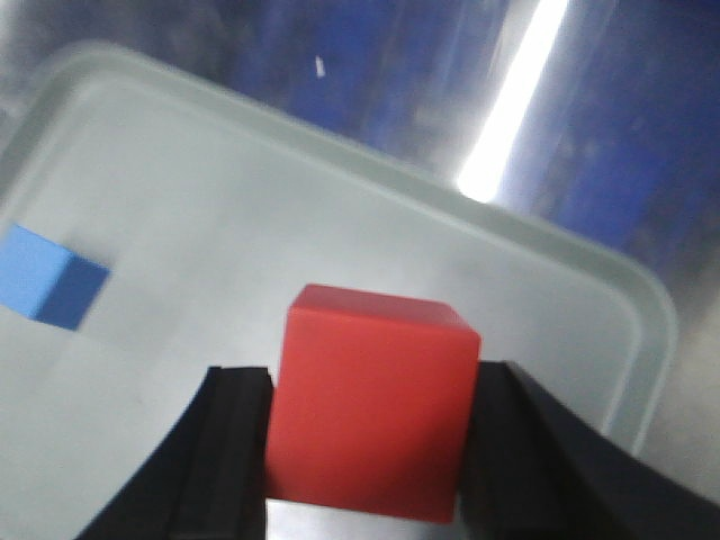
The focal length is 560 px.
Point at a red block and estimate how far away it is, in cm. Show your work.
Position in the image: (371, 413)
Endpoints: (356, 510), (388, 296)
Apparent size = √((388 − 356)² + (510 − 296)²) = 216 px
Actual size ≈ 3.9 cm
Distance from the camera = focal length × actual size ÷ apparent size = 560 × 3.9 ÷ 216 = 10.1 cm
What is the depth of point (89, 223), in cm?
29.4
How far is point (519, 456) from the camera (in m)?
0.089
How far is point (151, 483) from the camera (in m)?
0.079
